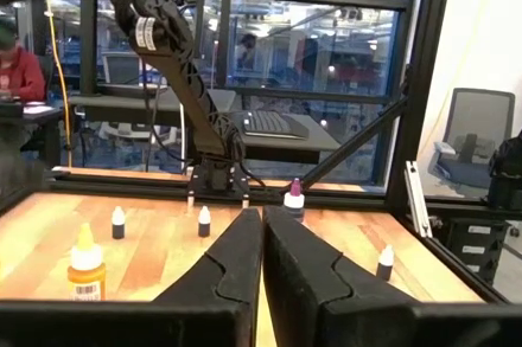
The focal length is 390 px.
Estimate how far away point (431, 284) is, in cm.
52.5
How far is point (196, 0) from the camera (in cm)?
311.7
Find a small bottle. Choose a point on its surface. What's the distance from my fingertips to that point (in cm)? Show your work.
Where the fingertips would meet: at (263, 224), depth ≈ 11.0 cm
Small bottle: at (88, 267), depth ≈ 35.3 cm
Ahead = object depth - fingertip depth = 35.3 - 11.0 = 24.3 cm
Right of the fingertips ≈ -13.9 cm
Down from the fingertips ≈ 8.2 cm
Straight-line distance = √(ahead² + right² + down²) = √(24.3² + (-13.9)² + 8.2²) = 29.2 cm
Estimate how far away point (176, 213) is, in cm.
70.3
